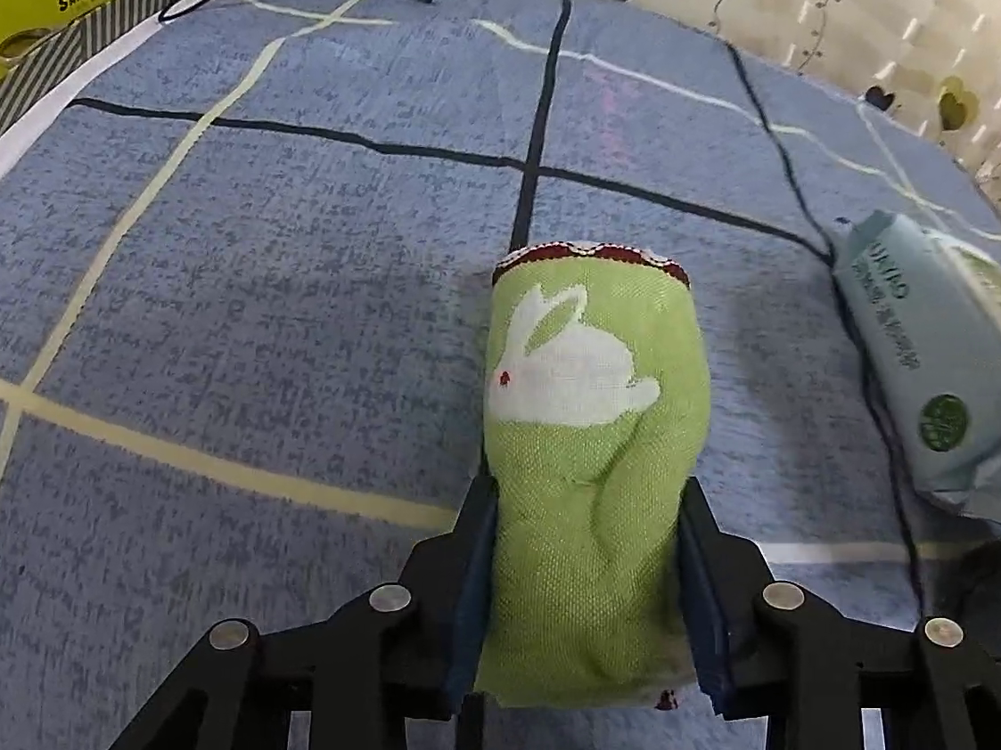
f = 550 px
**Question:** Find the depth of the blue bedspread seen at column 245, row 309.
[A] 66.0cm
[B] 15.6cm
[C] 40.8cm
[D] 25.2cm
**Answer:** [B]

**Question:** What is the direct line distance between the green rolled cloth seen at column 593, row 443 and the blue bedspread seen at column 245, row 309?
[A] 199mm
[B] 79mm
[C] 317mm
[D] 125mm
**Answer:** [D]

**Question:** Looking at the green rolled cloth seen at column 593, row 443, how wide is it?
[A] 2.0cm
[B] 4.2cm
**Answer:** [B]

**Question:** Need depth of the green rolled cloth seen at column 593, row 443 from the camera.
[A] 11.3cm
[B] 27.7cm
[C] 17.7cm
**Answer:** [A]

